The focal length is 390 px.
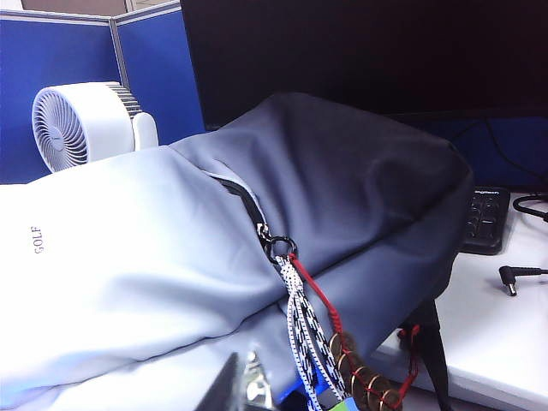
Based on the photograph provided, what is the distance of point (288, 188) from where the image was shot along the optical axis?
32.5cm

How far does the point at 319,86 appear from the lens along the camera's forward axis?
59.9 centimetres

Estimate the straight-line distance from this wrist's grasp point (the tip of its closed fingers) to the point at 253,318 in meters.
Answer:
0.179

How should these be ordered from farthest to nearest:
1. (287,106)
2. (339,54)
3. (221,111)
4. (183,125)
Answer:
(183,125) > (221,111) > (339,54) > (287,106)

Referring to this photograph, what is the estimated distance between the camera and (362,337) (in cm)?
26.4

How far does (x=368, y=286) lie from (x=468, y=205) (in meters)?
0.111

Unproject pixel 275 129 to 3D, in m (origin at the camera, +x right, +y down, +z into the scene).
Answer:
(-0.004, -0.075, 0.390)

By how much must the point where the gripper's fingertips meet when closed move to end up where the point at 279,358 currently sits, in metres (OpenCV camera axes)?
(0.009, 0.060, 0.151)

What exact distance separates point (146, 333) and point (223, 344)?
5.0 centimetres

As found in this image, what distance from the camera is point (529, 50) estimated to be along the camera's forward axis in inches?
17.66

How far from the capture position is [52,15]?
87.5cm

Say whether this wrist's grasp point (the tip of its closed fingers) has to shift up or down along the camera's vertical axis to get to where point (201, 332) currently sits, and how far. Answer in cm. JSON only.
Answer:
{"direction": "down", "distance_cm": 4.9}

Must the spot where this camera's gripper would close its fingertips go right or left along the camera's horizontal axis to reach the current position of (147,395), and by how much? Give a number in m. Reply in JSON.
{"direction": "left", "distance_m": 0.070}

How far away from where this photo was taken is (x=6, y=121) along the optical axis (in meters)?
0.807

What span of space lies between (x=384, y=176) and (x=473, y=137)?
1.249 ft

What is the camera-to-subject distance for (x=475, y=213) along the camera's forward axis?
19.36 inches

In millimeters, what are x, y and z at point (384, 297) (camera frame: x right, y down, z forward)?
(74, 66, 274)

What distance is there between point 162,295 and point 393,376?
0.190m

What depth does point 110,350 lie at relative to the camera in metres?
0.247

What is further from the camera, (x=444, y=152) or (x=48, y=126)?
(x=48, y=126)

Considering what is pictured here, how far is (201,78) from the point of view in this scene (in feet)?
2.350

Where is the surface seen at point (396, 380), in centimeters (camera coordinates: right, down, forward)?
(9.3, 13.8, 30.7)

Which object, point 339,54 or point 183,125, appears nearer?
point 339,54

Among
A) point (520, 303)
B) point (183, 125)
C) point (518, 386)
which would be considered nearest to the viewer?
point (518, 386)

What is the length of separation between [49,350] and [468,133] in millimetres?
611

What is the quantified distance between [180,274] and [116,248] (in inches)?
2.39

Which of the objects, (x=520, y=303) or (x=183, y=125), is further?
(x=183, y=125)
